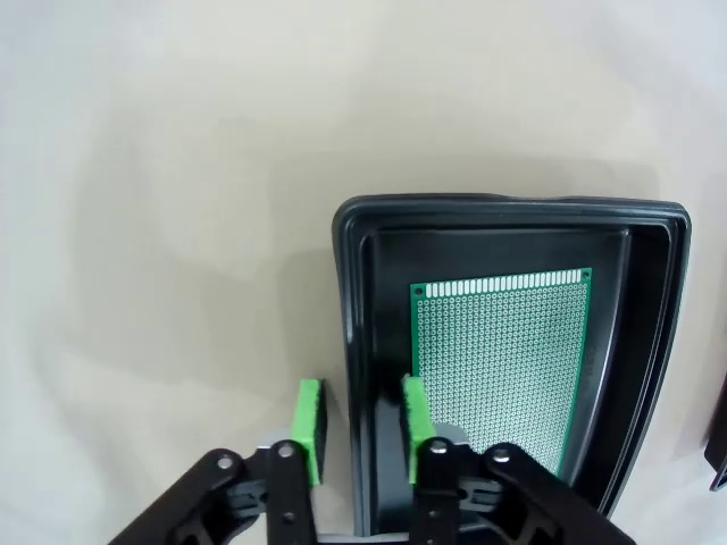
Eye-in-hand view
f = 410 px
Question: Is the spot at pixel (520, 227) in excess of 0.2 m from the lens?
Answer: No

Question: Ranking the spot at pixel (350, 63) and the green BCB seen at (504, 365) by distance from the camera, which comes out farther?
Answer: The green BCB seen at (504, 365)

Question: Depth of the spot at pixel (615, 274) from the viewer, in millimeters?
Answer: About 155 mm

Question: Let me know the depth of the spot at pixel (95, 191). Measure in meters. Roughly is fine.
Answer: About 0.14 m

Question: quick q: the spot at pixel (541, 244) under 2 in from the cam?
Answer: No

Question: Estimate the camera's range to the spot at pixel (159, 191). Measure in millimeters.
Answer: About 139 mm

